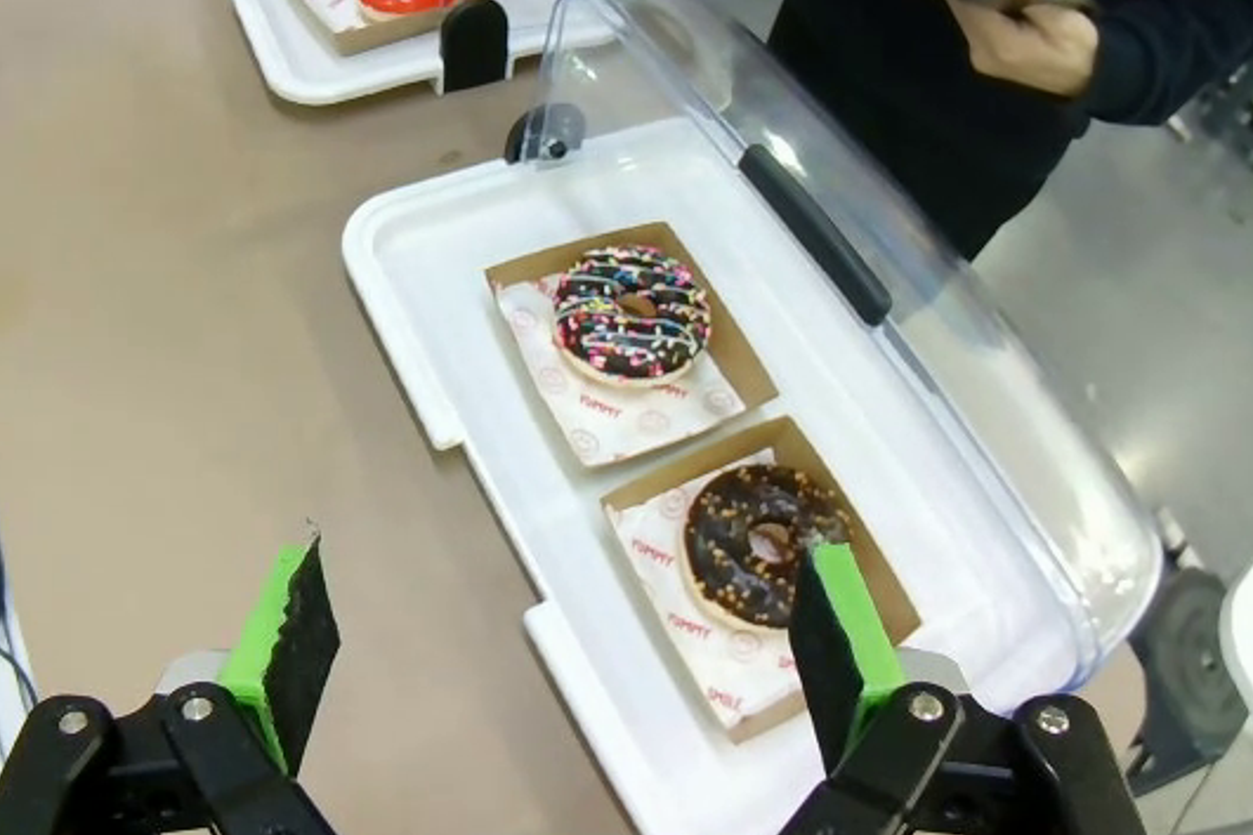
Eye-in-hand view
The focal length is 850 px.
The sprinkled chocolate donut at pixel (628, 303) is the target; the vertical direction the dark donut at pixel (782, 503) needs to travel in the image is up.
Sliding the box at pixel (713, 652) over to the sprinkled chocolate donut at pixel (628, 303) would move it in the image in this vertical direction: up.
